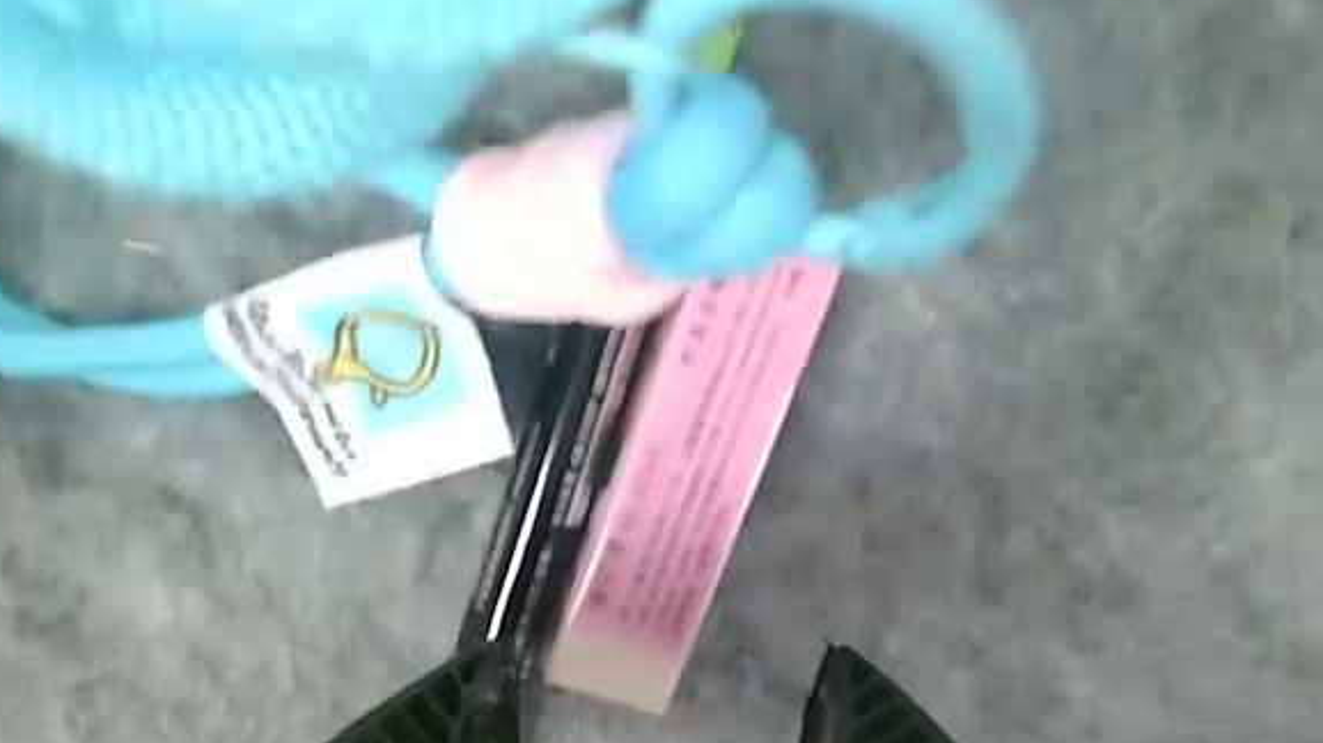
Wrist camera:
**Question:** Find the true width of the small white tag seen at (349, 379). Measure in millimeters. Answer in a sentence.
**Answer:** The real-world width of the small white tag seen at (349, 379) is close to 26 mm.

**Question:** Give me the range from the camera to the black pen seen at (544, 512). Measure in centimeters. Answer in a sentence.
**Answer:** The black pen seen at (544, 512) is at a depth of 12.7 cm.

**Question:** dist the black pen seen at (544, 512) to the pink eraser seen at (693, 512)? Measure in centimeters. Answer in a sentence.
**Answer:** A string stretched from the black pen seen at (544, 512) to the pink eraser seen at (693, 512) would measure 1.9 cm.

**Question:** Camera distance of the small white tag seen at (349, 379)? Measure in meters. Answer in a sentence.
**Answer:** From the viewpoint of this photo, the small white tag seen at (349, 379) is 0.124 m away.

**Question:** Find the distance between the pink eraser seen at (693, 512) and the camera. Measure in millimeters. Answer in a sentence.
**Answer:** Relative to the camera, the pink eraser seen at (693, 512) sits at a depth of 121 mm.

